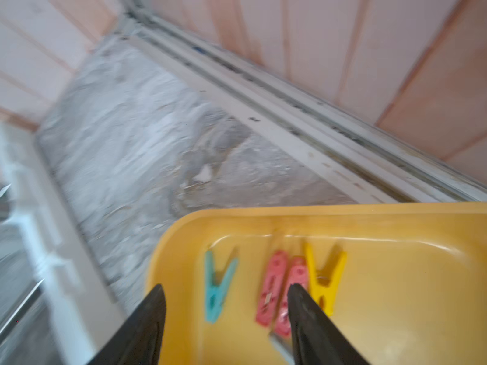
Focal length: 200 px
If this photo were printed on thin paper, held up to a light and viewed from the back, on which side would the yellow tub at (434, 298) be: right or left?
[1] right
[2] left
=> [2] left
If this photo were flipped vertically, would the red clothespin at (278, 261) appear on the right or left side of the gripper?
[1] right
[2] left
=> [1] right
